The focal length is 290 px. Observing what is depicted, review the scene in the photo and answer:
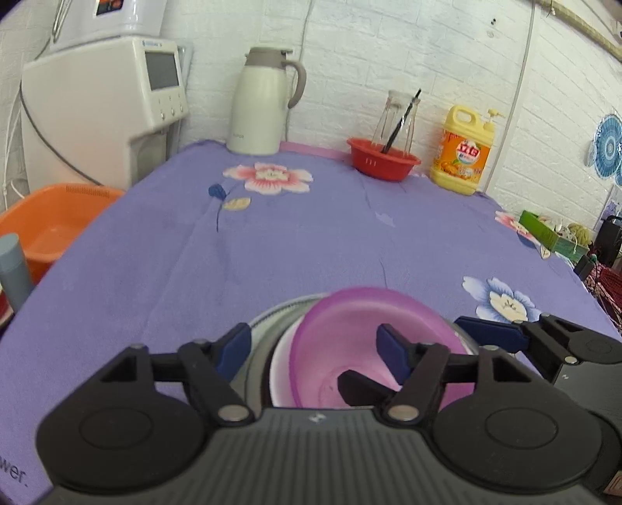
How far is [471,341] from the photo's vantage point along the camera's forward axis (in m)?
0.149

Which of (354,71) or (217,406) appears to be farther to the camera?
(354,71)

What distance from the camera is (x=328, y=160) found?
667 mm

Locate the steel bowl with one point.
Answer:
(263, 329)

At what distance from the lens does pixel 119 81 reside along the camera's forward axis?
38.4 cm

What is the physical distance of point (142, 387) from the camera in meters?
0.060

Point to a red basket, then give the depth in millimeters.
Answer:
(383, 159), 582 millimeters

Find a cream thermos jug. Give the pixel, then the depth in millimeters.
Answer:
(261, 108), 550 millimeters

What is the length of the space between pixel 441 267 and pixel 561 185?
0.970 metres

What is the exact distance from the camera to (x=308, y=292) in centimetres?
26.3

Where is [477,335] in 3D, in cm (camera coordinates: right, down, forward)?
(10.4, 5.1, 16.7)

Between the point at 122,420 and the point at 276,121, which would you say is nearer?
the point at 122,420

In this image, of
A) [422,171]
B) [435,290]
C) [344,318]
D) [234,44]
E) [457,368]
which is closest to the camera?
[457,368]

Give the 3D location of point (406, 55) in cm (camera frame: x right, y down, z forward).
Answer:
(22.5, -53.2, 60.0)

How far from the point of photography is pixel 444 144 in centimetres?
66.7

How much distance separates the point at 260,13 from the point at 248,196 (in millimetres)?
532

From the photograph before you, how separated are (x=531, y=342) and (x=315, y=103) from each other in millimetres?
713

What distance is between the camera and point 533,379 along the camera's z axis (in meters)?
0.062

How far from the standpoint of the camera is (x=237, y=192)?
0.413m

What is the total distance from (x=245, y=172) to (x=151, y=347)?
380 mm

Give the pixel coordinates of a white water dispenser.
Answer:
(101, 108)

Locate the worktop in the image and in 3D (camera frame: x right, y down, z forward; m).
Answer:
(311, 241), at (-0.011, -0.019, 0.339)

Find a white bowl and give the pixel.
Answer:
[282, 368]
